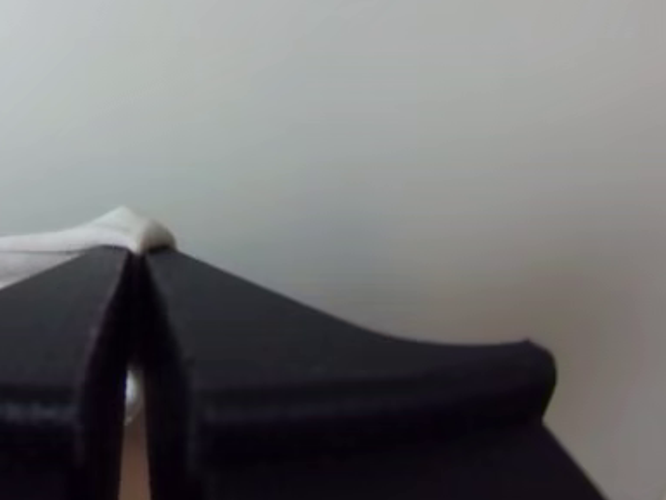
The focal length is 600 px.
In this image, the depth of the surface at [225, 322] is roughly 6.5 cm.
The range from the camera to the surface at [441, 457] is 4.8 cm.
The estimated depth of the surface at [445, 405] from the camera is 4.7 cm.
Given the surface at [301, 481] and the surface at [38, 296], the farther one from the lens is the surface at [38, 296].
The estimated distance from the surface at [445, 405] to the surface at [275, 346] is 1.9 cm.
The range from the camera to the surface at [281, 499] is 4.2 cm.
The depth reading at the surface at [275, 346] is 5.8 cm.
